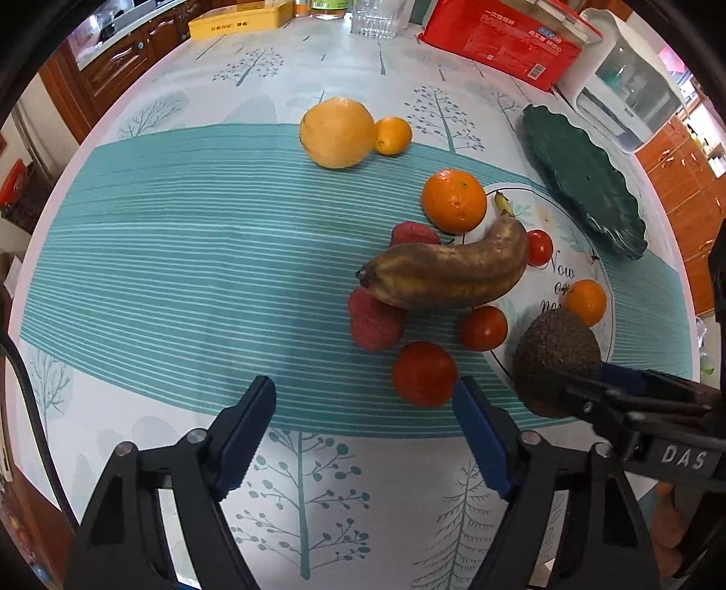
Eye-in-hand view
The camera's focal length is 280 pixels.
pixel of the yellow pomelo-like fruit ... <337, 133>
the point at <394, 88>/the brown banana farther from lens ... the point at <394, 88>
